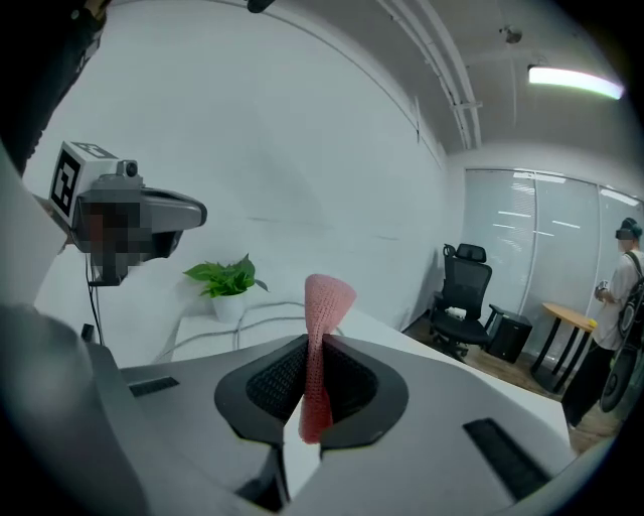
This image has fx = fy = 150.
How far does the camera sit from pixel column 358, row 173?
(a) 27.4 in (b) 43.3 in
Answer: a
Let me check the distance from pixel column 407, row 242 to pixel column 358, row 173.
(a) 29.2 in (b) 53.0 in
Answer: a
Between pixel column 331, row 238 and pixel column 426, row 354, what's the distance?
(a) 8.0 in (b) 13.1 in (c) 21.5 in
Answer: c
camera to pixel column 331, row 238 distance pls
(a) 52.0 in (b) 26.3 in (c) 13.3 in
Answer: b
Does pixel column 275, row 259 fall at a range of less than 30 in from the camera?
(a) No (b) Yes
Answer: b
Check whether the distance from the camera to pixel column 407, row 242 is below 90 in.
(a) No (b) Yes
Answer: b
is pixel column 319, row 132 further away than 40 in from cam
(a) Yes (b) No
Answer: b
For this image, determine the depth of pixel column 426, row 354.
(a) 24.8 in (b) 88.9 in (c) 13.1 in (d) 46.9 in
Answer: c
